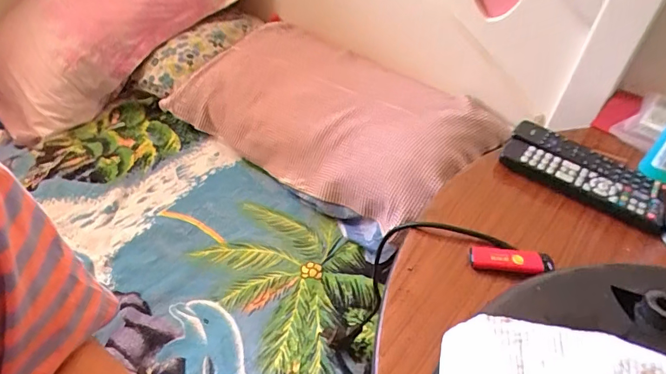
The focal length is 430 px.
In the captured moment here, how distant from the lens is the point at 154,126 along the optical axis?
3.219 feet

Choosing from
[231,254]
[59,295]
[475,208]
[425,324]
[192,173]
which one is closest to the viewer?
[59,295]

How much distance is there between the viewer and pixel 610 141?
601mm

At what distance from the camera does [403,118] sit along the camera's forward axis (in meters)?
0.769

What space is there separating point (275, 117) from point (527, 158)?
503 mm

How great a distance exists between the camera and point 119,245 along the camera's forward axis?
0.780m

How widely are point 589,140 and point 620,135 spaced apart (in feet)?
0.123

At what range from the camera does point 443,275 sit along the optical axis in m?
0.433

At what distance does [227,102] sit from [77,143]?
0.331m

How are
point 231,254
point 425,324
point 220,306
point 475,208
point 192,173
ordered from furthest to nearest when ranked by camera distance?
point 192,173, point 231,254, point 220,306, point 475,208, point 425,324

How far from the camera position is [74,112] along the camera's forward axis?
93.7cm

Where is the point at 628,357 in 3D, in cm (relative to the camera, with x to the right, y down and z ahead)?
(16.6, 9.6, 24.1)

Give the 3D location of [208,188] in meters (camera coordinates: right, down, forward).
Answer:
(-0.259, 0.003, 0.891)

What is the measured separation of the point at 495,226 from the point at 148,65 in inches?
33.51

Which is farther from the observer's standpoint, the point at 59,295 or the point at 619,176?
the point at 619,176

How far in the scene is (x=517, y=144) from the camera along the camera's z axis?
0.557m

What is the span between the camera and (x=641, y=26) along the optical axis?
652 millimetres

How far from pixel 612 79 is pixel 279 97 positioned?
590 mm

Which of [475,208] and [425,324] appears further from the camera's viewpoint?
[475,208]

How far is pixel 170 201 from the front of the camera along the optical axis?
84.9cm

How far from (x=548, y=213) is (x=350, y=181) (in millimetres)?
355

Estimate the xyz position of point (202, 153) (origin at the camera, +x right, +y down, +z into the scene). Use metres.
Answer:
(-0.286, -0.074, 0.941)

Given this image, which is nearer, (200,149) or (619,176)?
(619,176)
